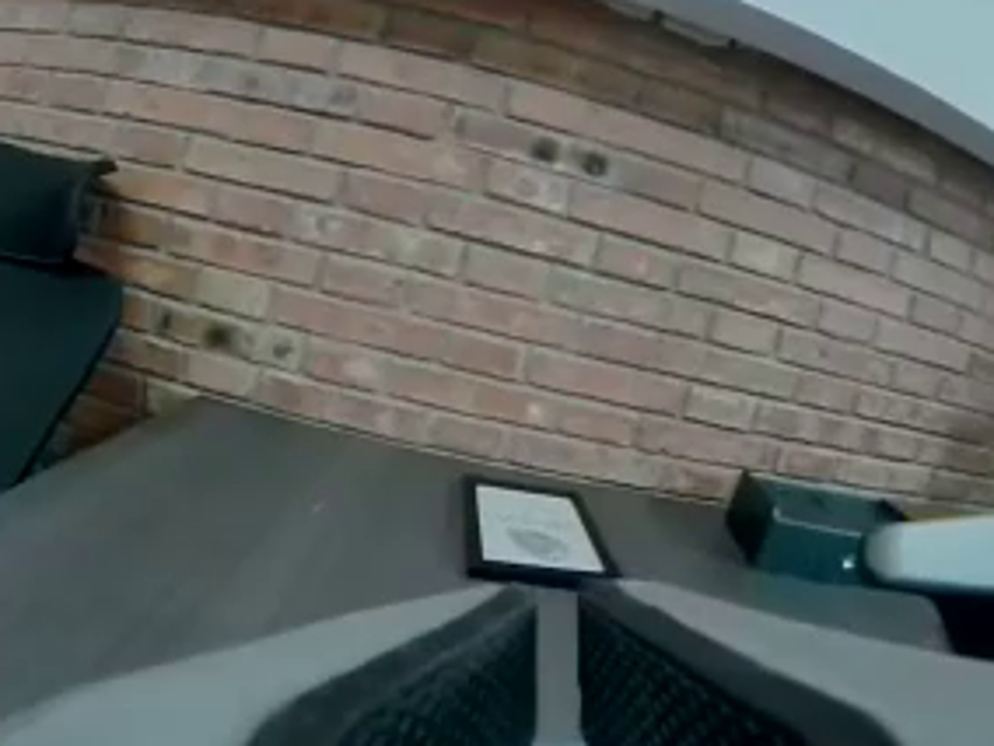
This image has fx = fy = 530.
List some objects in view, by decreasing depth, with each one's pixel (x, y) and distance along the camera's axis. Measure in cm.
- dark green box: [810, 534], 58.3 cm
- black framed tablet: [512, 534], 53.1 cm

